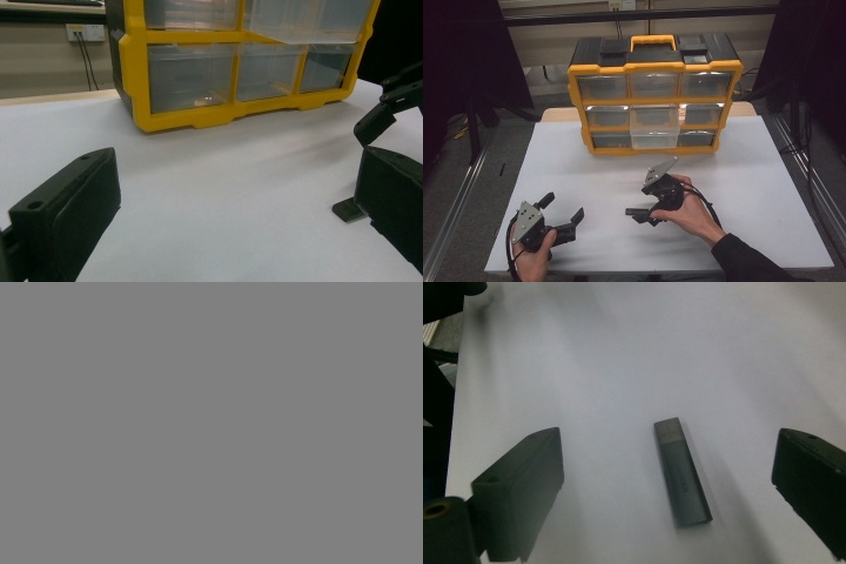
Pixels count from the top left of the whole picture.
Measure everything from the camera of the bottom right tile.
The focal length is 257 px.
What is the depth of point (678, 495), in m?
0.14
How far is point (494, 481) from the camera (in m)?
0.06
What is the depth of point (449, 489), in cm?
16.1
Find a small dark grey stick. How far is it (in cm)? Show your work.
Pixel: (684, 475)
Opposite edges: (664, 420), (694, 525)
Apparent size = sqrt((694 - 664)^2 + (525 - 420)^2) = 109 px
Real size ≈ 6.1 cm
Depth = focal length * real size / apparent size = 257 * 6.1 / 109 = 14.4 cm
